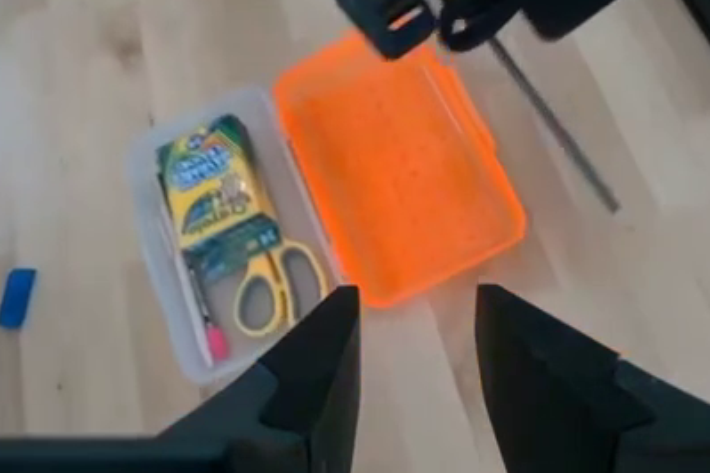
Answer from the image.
approach-axis distance from the jaw tips to the yellow-green crayon box seen at <205, 182> (centimetres): 33.3
